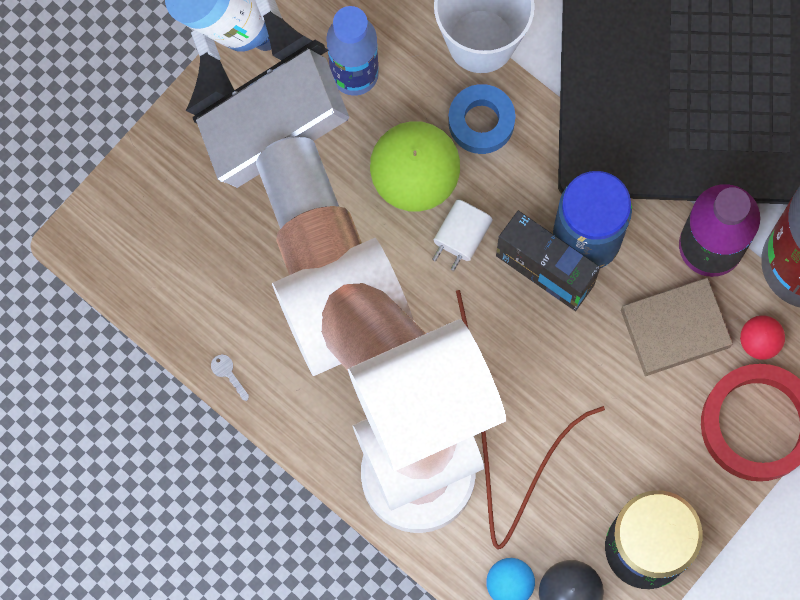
the roll of tape at pixel <481, 99> grasp width - 6cm
the can grasp width - 7cm
Distance (the can at pixel <653, 539>, the bottle at pixel <353, 51>) - 50cm
distance from the box at pixel <547, 260> to the roll of tape at pixel <481, 99> - 18cm
